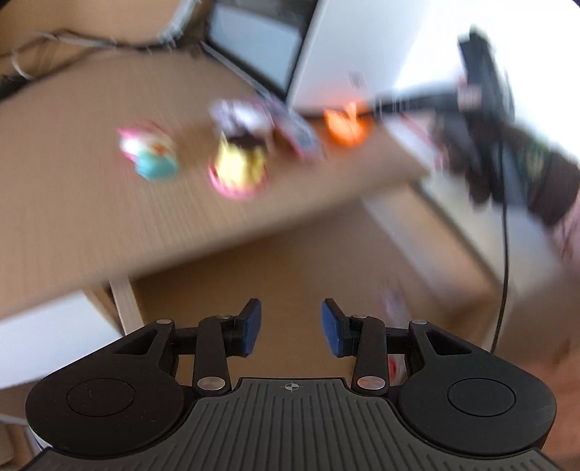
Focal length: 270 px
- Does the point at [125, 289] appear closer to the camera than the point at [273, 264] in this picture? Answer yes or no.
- yes
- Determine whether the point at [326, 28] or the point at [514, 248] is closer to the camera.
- the point at [326, 28]
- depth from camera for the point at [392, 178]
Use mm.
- 304 millimetres
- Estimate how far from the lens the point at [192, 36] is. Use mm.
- 426 millimetres
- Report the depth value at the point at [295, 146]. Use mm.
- 262 millimetres
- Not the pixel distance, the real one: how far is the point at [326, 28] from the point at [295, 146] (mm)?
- 129 millimetres
